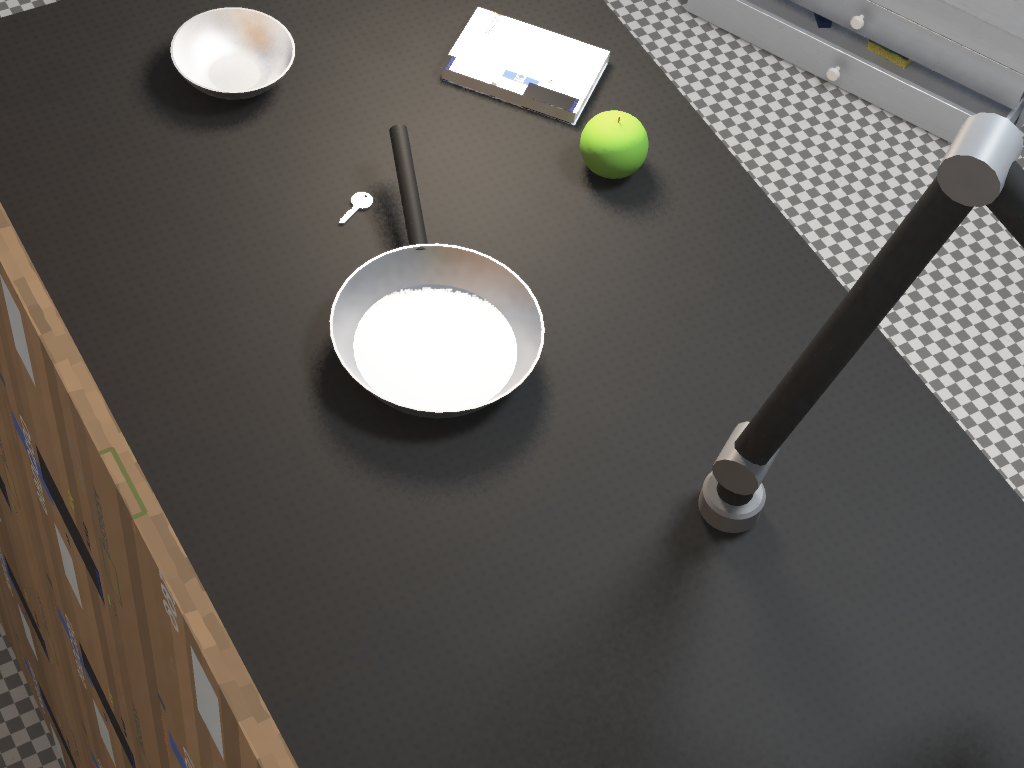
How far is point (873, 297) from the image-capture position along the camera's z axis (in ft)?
5.136

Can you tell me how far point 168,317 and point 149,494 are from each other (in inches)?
33.61

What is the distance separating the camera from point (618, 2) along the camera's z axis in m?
3.781

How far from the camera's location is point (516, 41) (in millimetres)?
2306

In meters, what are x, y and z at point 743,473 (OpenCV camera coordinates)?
(0.237, 0.092, 1.824)

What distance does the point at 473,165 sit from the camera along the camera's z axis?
2.198 metres

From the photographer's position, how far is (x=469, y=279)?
2.067 meters

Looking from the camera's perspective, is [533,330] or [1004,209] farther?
[533,330]

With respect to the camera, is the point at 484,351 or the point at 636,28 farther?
the point at 636,28

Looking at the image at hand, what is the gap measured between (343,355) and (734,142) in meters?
1.779

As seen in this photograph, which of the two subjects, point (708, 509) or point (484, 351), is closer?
point (708, 509)

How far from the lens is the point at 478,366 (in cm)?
200.8

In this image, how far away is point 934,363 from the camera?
3268 millimetres

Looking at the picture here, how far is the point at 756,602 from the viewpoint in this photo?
1.861 m

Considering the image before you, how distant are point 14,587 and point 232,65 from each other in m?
0.723

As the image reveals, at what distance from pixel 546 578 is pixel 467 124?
0.660 meters

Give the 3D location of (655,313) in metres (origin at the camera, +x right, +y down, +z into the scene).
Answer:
(0.168, -0.083, 2.083)
